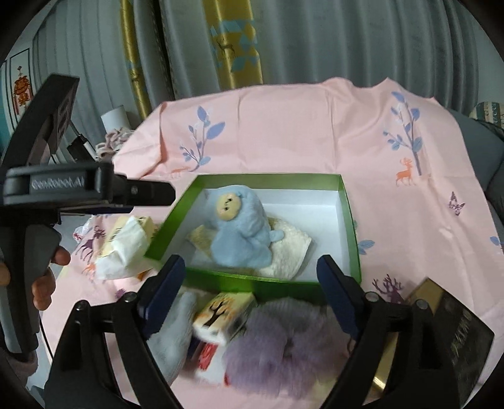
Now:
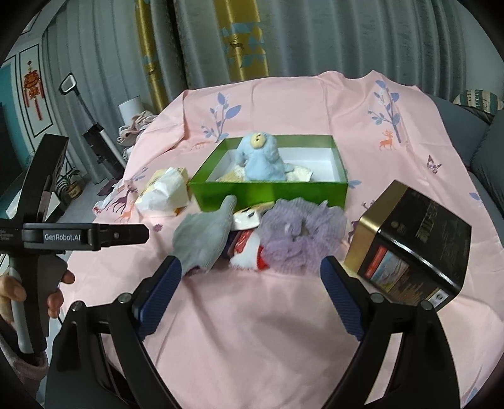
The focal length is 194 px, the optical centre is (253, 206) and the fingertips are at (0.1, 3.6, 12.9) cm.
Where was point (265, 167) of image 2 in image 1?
[240, 248]
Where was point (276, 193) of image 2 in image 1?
[255, 286]
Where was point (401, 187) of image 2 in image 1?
[434, 290]
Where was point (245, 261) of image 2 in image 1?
[211, 379]
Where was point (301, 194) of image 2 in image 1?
[290, 294]
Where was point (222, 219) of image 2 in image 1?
[178, 330]
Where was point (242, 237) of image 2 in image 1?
[206, 350]
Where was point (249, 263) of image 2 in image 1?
[215, 381]
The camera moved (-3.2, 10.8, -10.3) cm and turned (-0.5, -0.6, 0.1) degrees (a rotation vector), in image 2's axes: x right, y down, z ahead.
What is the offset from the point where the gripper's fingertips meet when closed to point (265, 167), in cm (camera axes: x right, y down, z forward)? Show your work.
In image 1: (240, 248)
Lens distortion: small
With the camera's turn undone = (240, 248) rotated by (0.5, 0.6, -0.1) degrees = (242, 246)
Parallax in y = 246 - 167 = 79 px
Pixels from centre = 246 - 206 = 40 px
Depth = (focal length · move down - pixels from centre · move ahead) / parallax = (194 · 10.8 - 40 · (-10.3)) / 79 = (2095.2 - (-412)) / 79 = 2507.2 / 79 = 31.7 cm
Right of the camera ≈ 2.1 cm
Down from the camera ≈ -6.5 cm
From the fingertips = (right, down, depth) - fingertips = (2.1, -6.5, 31.7) - (0.1, 3.6, 12.9) = (2.0, -10.1, 18.8) cm
Between the fingers? no
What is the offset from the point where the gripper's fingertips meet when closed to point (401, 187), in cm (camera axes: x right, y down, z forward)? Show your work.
In image 1: (434, 290)
Lens distortion: too large to triangulate
Depth by eye ≈ 20.7 cm
Right of the camera ≈ 20.3 cm
Down from the camera ≈ -2.6 cm
From the fingertips = (right, down, depth) - fingertips = (20.3, -2.6, 20.7) - (0.1, 3.6, 12.9) = (20.2, -6.2, 7.8) cm
Between the fingers? no
